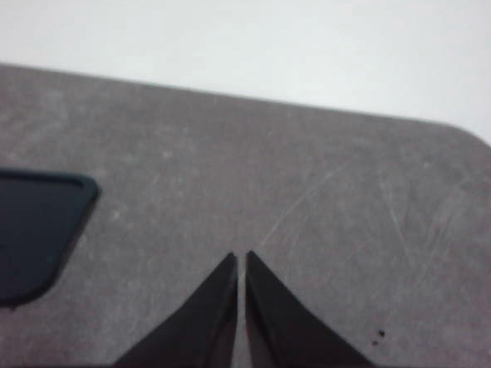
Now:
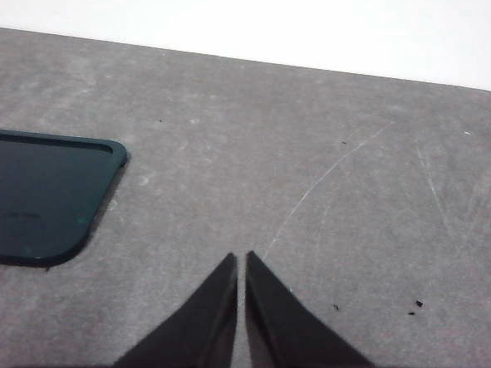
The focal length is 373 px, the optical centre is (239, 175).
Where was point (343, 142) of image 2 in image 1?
[311, 174]
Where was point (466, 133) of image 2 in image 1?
[426, 165]
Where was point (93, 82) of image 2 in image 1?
[65, 116]
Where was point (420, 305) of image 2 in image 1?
[383, 334]
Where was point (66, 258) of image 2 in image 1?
[33, 297]
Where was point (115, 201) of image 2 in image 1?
[84, 237]
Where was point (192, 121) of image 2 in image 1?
[164, 154]
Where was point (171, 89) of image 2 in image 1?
[144, 122]
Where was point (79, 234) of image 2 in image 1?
[46, 272]
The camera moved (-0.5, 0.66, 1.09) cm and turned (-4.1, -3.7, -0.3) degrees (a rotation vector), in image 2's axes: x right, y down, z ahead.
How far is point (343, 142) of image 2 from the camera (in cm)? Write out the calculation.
In image 1: (311, 174)
Lens distortion: small
Without the rotation = (311, 174) rotated by (4.1, 3.7, 0.3) degrees = (337, 147)
Parallax in x = 337 - 343 = -6 px, too small to triangulate
Depth by eye ~ 45.6 cm
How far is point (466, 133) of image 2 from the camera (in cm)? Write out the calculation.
In image 1: (426, 165)
Lens distortion: small
Without the rotation = (426, 165) rotated by (4.1, 3.7, 0.3) degrees = (458, 138)
Parallax in x = 458 - 466 = -8 px, too small to triangulate
Depth by eye ~ 52.4 cm
